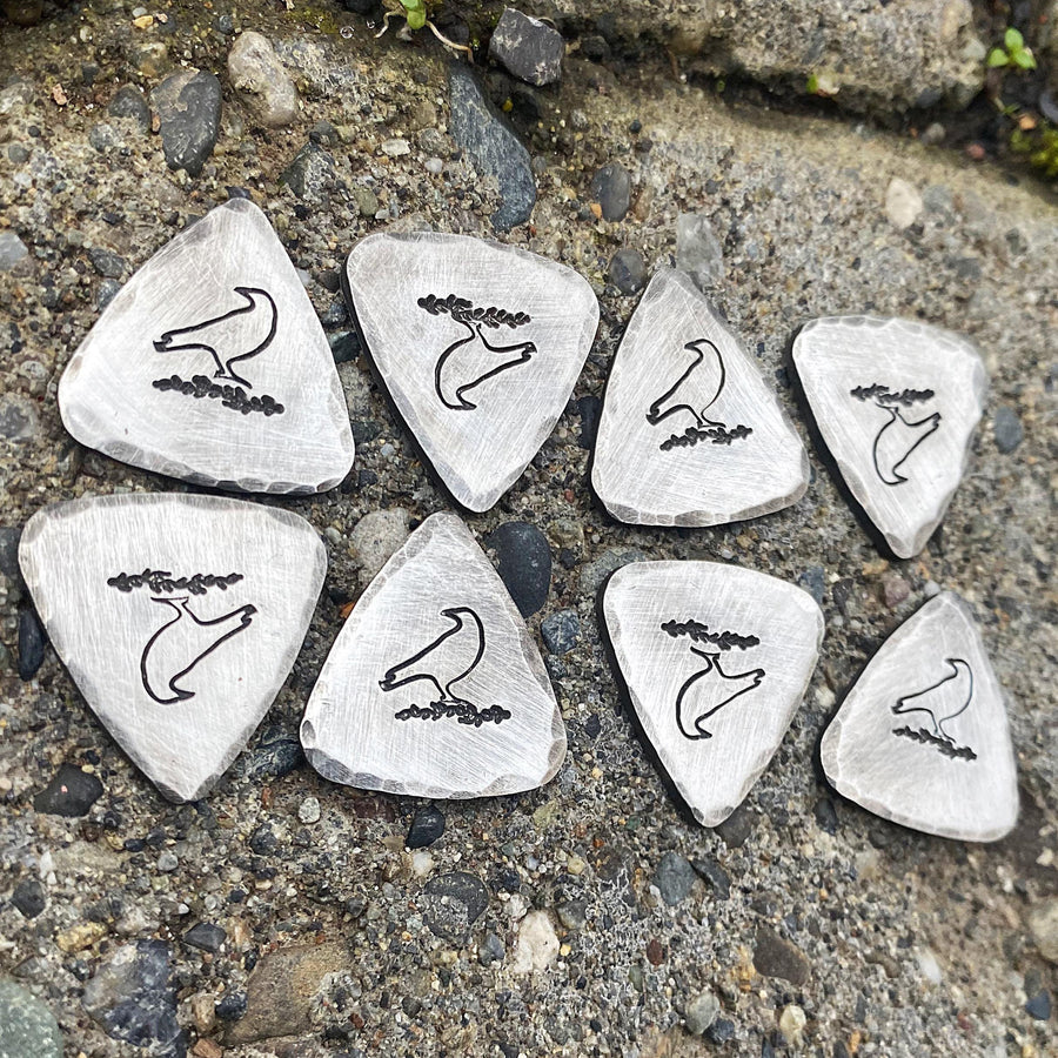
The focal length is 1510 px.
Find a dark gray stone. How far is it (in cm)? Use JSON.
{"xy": [491, 147], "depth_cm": 15.7}
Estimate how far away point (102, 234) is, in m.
0.14
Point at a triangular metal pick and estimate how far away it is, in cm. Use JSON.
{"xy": [174, 618], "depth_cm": 14.0}
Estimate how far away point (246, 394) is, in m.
0.14
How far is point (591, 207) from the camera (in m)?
0.16
